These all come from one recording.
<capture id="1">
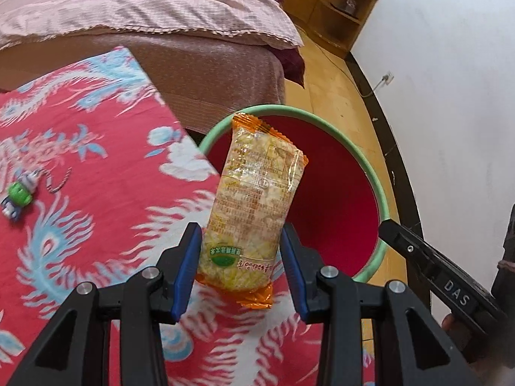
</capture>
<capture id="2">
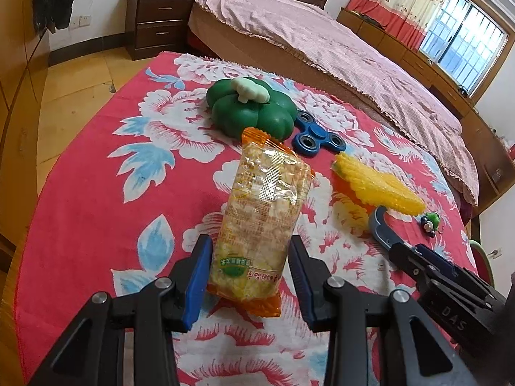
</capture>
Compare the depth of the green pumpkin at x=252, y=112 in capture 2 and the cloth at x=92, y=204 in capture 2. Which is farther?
The green pumpkin.
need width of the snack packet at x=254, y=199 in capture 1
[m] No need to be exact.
0.04 metres.
